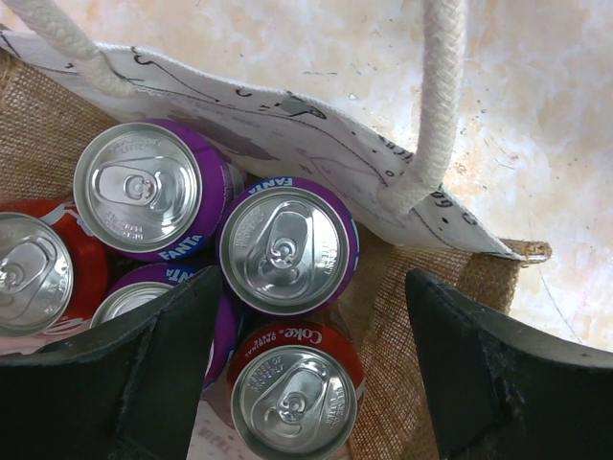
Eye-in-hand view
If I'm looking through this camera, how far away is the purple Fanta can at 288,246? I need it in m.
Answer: About 0.156 m from the camera.
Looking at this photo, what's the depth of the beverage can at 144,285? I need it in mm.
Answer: The depth is 158 mm.
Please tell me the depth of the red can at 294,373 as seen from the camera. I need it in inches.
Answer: I'd estimate 6.1 in.
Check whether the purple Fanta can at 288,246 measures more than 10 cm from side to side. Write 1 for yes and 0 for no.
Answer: 0
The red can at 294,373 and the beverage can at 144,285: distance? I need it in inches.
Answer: Approximately 2.9 in.
